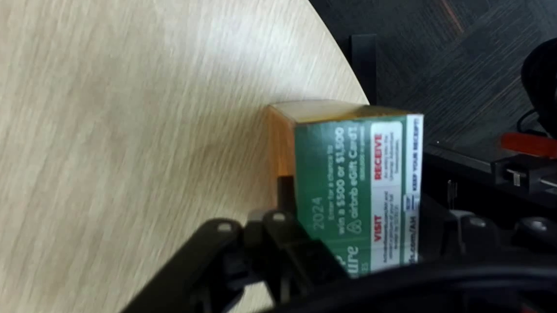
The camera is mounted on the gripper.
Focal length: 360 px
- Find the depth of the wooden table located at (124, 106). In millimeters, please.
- 227 mm
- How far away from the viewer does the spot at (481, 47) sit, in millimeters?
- 1099 mm
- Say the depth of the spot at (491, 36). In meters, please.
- 1.098 m
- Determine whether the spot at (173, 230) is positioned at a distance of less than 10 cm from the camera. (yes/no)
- no
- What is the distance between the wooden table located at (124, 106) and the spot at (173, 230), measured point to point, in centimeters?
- 9.0 cm
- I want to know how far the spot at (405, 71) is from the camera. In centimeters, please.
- 106.1 cm
